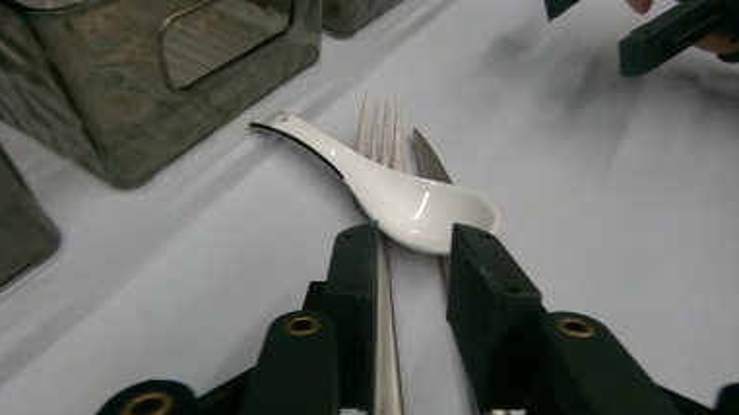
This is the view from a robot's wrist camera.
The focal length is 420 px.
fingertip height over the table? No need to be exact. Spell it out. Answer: Five centimetres
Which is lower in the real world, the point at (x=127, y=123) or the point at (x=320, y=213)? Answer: The point at (x=320, y=213)
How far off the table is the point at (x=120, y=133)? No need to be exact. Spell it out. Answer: Three centimetres
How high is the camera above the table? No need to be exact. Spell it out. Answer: Fifteen centimetres
